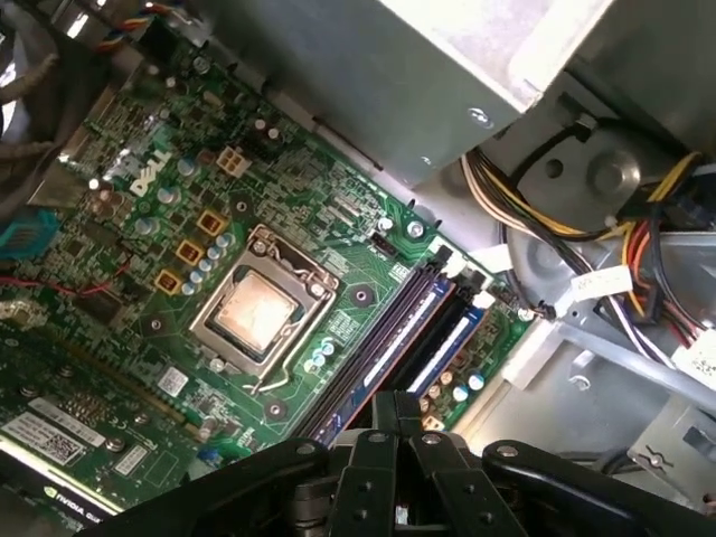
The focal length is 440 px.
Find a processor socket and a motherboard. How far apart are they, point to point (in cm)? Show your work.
Processor socket: pixel (274, 295), depth ≈ 22.0 cm
Motherboard: pixel (222, 299), depth ≈ 22.0 cm
Gap in the image plane ≈ 2.6 cm
Depth gap = 22.0 - 22.0 = 0.0 cm
Distance = sqrt(gap in the image plane^2 + depth gap^2) = sqrt(2.6^2 + 0.0^2) = 2.6 cm
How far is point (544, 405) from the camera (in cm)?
25.1
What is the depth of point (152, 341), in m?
0.226
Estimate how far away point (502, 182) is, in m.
0.218
